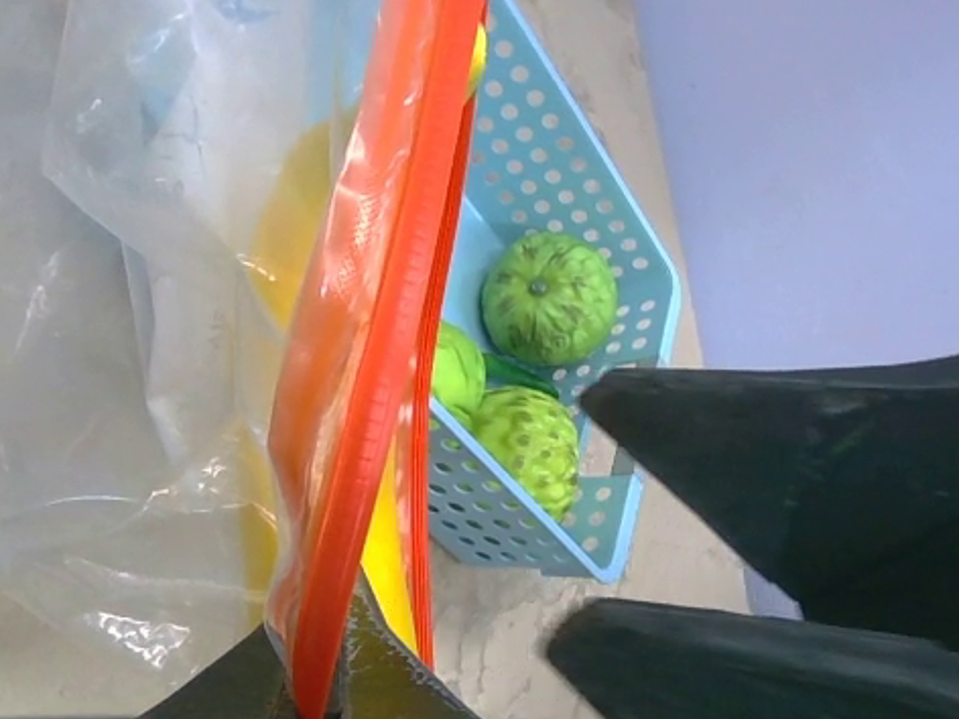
The width of the bumpy lime-green round fruit located at (551, 287) is 7 centimetres.
The distance from the camera to the bumpy lime-green round fruit located at (551, 287) is 42 centimetres.
